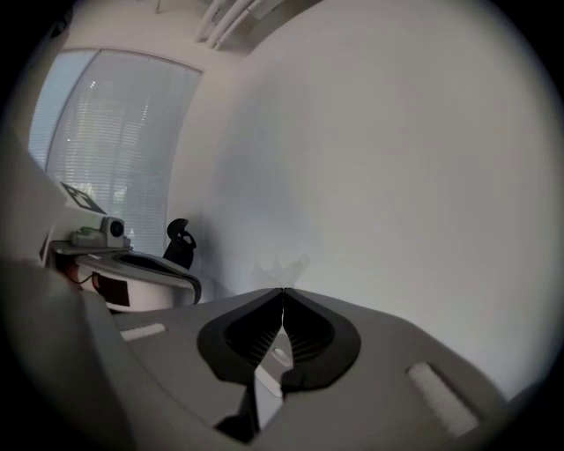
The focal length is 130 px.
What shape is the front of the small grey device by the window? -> It has a round, lens-like front.
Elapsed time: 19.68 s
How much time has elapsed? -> The elapsed time is 19.68 s.
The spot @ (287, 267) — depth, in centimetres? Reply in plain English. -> From the look of it, the spot @ (287, 267) is 36.2 centimetres from the camera.
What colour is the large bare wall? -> The wall is white, looking greyish in the dim light.
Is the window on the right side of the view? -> No, it's on the left.
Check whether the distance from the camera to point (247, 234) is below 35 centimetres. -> no
